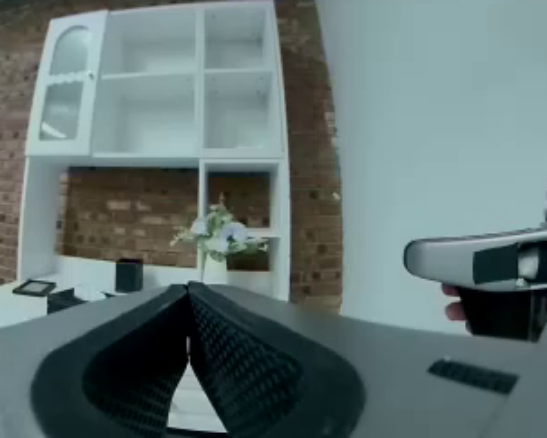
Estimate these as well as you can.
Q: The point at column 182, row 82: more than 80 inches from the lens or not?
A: nope
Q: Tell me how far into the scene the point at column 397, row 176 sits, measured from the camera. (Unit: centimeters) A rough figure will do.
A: 85 centimeters
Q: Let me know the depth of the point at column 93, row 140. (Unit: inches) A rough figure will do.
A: 31 inches
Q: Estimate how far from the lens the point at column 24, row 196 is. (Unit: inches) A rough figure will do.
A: 29 inches
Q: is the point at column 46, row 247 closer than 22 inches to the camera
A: nope
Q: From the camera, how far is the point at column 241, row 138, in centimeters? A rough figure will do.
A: 110 centimeters
